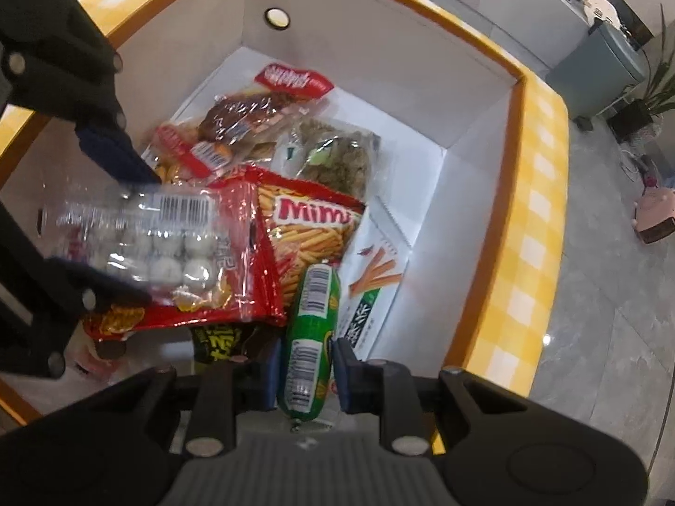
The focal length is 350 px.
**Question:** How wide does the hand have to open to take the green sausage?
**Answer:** 1.7 cm, roughly.

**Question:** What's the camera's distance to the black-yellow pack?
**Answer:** The black-yellow pack sits about 15.9 cm away.

